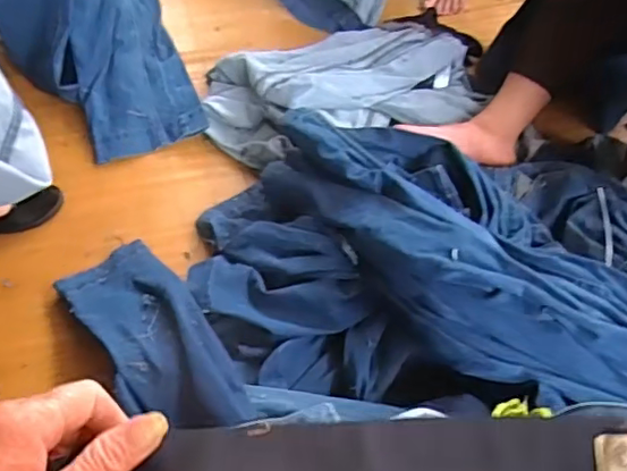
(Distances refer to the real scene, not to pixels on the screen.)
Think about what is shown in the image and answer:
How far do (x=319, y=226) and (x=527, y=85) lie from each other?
0.448 metres

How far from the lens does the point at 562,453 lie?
0.343 metres

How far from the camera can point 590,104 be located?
1216 mm

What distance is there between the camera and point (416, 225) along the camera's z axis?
78.0cm

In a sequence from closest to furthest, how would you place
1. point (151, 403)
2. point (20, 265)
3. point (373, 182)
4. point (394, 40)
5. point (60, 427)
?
point (60, 427) < point (151, 403) < point (373, 182) < point (20, 265) < point (394, 40)

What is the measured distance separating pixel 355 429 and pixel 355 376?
46.7 cm

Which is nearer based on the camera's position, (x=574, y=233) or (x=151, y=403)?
(x=151, y=403)

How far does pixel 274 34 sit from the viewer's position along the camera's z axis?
51.83 inches

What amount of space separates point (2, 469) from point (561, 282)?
2.003ft

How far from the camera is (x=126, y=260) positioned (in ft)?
2.975

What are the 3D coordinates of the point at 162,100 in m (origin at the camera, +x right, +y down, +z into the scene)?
(-0.260, -0.233, 1.111)

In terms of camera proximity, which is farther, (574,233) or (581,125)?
(581,125)

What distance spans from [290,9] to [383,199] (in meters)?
0.657

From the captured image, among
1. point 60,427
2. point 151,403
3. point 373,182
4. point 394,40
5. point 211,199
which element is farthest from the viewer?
point 394,40

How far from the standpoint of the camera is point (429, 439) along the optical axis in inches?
13.14

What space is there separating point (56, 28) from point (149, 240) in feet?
1.325

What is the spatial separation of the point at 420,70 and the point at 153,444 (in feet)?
3.093

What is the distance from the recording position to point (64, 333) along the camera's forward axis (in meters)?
0.862

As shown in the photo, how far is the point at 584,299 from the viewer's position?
716 mm

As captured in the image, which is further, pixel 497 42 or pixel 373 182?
pixel 497 42

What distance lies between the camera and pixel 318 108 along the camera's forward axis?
41.45 inches

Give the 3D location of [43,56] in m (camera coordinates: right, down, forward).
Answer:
(-0.463, -0.307, 1.097)

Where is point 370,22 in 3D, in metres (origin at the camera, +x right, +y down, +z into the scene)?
(0.116, -0.435, 1.324)
